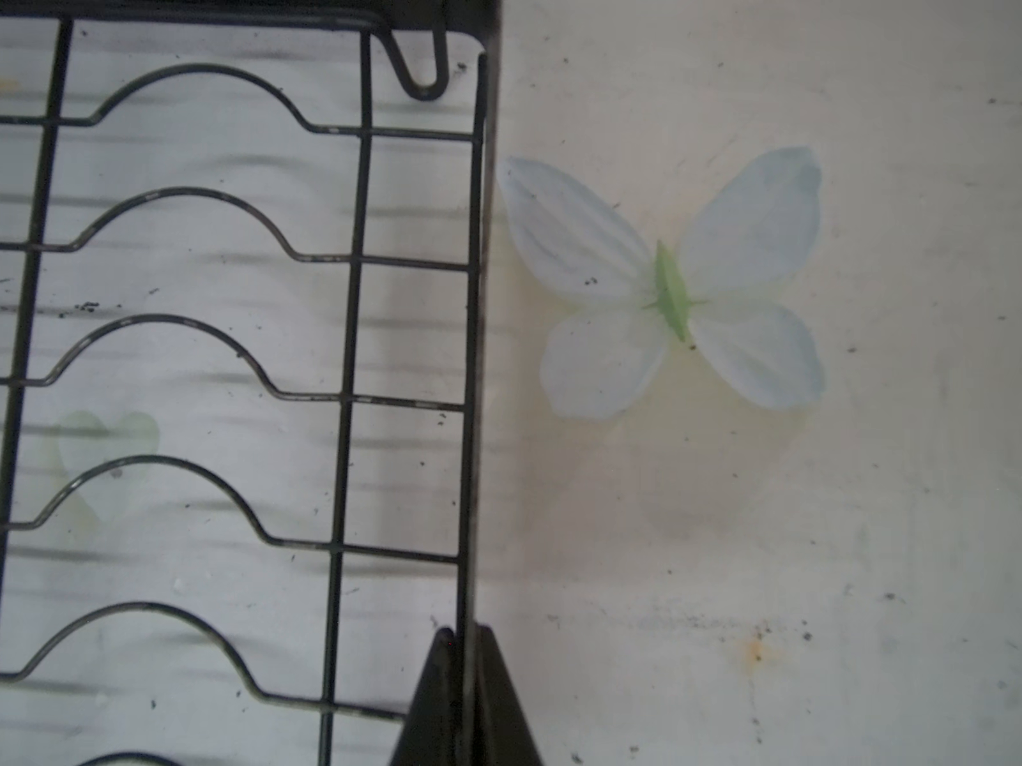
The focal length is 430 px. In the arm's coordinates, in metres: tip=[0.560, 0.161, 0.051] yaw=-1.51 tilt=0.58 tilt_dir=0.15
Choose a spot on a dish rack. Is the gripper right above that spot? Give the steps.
Dish rack: at (462, 722)
Going straight down, the gripper lands at: (462, 600)
Gap right in the image ~ 0.003 m
Gap up in the image ~ 0.002 m
Image right, in the arm's axes = (cos(yaw), sin(yaw)) = (cos(-1.51), sin(-1.51)) = (0.061, -0.998)
Image up, in the arm's axes = (-sin(yaw), cos(yaw)) = (0.998, 0.061)
Move = gap right * image right + gap up * image up = 0.003 * (0.061, -0.998) + 0.002 * (0.998, 0.061) = (0.002, -0.003) m
Goal = tip + move = (0.560, 0.161) + (0.002, -0.003) = (0.562, 0.158) m
Length of the move = sqrt(0.002**2 + (-0.003)**2) = 0.004 m
Lined up (within 0.02 m)? 0.004 < 0.02, so yes
